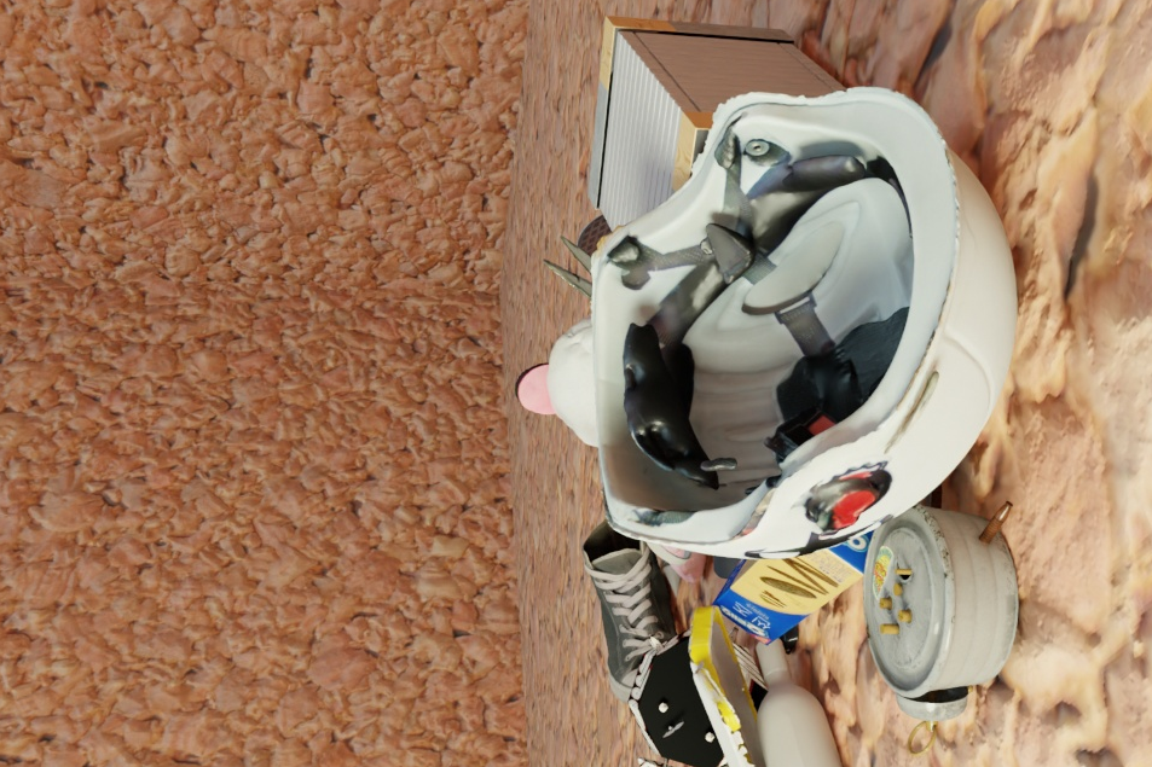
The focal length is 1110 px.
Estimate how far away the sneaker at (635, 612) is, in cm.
121.1
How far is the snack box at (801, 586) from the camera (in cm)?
77.2
